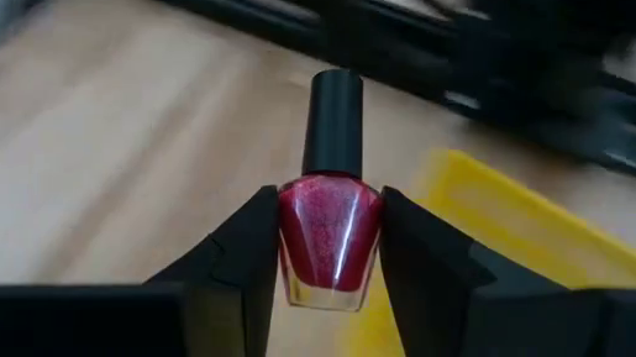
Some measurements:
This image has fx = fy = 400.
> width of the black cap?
0.015 meters
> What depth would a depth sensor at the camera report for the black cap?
0.106 meters
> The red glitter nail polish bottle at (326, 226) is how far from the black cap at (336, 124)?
0.028 meters
